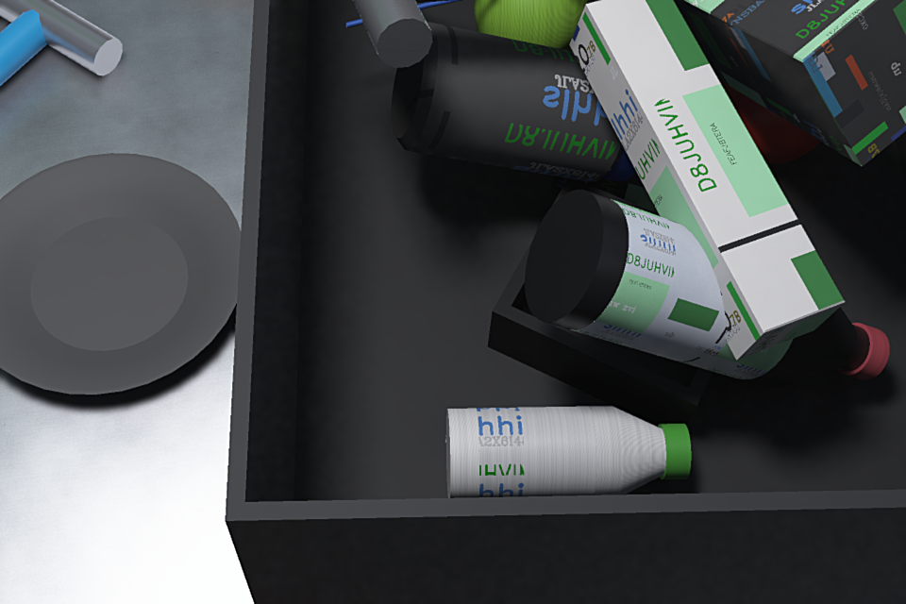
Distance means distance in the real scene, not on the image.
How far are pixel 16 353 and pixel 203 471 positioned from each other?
0.13 m

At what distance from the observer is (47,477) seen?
2.284 ft

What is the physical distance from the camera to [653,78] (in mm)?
644

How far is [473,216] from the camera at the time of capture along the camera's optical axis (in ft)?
2.58

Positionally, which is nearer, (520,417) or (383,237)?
(520,417)

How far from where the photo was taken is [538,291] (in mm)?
632

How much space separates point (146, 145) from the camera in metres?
0.81

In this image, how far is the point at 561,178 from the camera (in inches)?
31.01

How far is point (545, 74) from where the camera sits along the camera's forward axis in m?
0.69

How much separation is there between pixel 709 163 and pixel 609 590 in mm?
217

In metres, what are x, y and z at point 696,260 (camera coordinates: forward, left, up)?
(0.618, -0.119, 0.020)

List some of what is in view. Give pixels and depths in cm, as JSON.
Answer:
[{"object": "jar", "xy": [506, 108], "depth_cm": 68.7}, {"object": "box", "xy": [704, 169], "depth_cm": 62.6}]

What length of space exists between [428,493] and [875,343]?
0.26m

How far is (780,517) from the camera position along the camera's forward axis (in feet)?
1.56

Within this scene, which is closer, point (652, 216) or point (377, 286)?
point (652, 216)

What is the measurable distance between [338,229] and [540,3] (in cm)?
18.8

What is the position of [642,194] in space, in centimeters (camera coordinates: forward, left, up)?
(77.6, -11.6, 6.6)
